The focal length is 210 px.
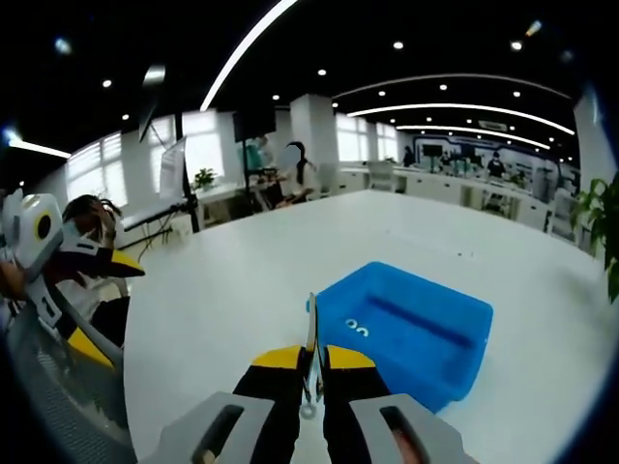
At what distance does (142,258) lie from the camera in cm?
46.8

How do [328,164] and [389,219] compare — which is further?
[328,164]

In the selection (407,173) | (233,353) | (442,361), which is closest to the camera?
(442,361)

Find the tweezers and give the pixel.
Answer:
(311, 324)

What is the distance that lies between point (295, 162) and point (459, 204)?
2.035 m

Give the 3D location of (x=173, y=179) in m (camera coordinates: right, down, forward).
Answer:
(-0.543, -0.270, 0.637)

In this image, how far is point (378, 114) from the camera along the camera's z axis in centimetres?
491.7

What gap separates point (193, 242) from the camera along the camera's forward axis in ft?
1.810

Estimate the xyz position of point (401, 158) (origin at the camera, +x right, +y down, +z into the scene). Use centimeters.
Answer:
(279.6, -280.7, 551.0)

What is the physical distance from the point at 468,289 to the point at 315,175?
2.118 m

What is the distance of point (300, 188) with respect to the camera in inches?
88.49

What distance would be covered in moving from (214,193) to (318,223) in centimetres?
186.8

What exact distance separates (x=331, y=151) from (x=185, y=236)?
4384 millimetres

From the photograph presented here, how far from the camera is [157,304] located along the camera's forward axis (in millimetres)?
274

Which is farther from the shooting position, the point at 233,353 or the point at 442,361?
the point at 233,353

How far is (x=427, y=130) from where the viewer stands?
15.022ft

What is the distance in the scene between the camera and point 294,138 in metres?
4.238

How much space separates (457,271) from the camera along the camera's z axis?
0.996 ft

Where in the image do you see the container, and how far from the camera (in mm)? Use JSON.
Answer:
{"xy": [426, 330], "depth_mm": 199}
